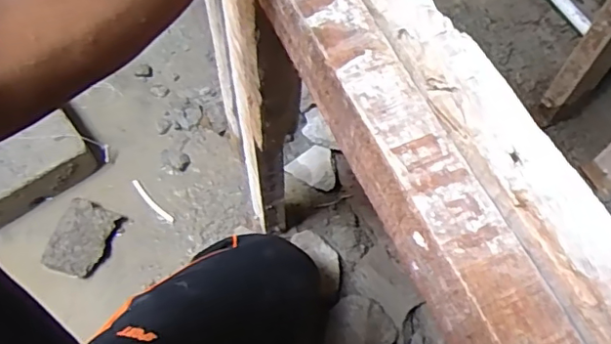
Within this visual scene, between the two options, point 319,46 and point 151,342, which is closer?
point 319,46

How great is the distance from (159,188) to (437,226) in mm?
801

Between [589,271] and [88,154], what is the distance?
890 mm

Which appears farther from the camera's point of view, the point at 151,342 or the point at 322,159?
the point at 322,159

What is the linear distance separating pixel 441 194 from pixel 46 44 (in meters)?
0.191

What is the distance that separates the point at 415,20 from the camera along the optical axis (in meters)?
0.303

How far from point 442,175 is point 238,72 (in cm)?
35.6

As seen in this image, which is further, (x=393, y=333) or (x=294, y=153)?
(x=294, y=153)

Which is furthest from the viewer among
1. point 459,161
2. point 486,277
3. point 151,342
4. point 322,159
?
point 322,159

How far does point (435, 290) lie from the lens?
0.275 m

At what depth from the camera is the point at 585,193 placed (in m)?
0.253

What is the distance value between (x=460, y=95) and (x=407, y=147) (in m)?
0.040

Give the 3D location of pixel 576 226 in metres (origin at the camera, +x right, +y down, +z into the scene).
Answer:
(0.121, 0.024, 0.246)

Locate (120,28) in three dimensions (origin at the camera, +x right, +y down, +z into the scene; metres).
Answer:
(-0.088, -0.068, 0.261)

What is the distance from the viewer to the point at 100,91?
1089 mm

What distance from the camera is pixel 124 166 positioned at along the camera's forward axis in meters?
1.011

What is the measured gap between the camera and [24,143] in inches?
37.21

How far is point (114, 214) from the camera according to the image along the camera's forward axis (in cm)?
96.2

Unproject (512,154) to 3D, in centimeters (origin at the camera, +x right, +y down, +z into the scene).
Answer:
(9.8, -0.8, 26.1)

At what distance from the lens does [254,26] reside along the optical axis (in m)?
0.446

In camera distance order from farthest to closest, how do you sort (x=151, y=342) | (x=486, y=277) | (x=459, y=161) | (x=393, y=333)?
(x=393, y=333)
(x=151, y=342)
(x=459, y=161)
(x=486, y=277)

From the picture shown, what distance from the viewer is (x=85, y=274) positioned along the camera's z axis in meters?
0.898

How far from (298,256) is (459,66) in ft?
1.645
